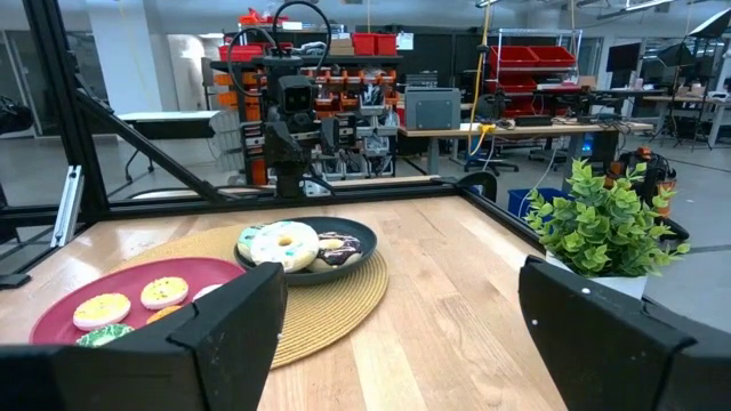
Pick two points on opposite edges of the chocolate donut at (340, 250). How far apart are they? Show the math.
Real size ~ 5.4 cm
Edge pixels: (319, 251), (361, 251)
Apparent size = 361 - 319 = 42 px
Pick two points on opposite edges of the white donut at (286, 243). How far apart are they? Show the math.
Real size ~ 8.3 cm
Edge pixels: (251, 247), (318, 247)
Apparent size = 318 - 251 = 67 px
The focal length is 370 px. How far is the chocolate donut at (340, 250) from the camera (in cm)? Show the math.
Distance = focal length * real size / apparent size = 370 * 5.4 / 42 = 47.6 cm
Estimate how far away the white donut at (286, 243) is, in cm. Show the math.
Distance = focal length * real size / apparent size = 370 * 8.3 / 67 = 45.8 cm
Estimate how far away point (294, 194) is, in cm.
76.7
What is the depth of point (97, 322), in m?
0.368
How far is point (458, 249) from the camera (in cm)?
56.0
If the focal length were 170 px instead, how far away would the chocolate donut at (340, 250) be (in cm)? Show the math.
Distance = focal length * real size / apparent size = 170 * 5.4 / 42 = 21.9 cm
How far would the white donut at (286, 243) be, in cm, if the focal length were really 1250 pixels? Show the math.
Distance = focal length * real size / apparent size = 1250 * 8.3 / 67 = 154.9 cm
